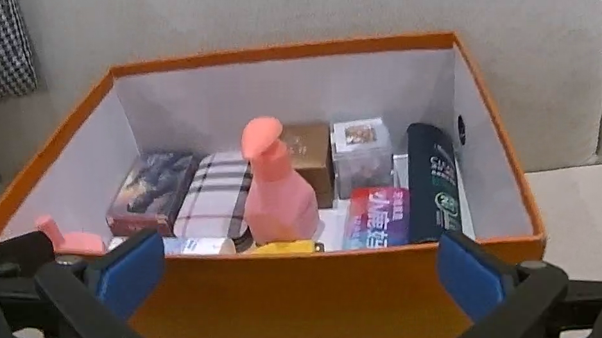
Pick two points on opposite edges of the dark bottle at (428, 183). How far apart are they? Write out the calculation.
Physical size: about 3.9 cm
Endpoints: (408, 183), (458, 183)
Apparent size = 458 - 408 = 50 px
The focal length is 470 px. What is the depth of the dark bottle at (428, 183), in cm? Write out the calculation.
Distance = focal length * physical size / apparent size = 470 * 3.9 / 50 = 36.7 cm
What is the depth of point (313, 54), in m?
0.369
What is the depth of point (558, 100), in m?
0.375
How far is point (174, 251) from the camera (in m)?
0.338
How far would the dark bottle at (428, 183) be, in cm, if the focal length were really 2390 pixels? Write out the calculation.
Distance = focal length * physical size / apparent size = 2390 * 3.9 / 50 = 186.4 cm
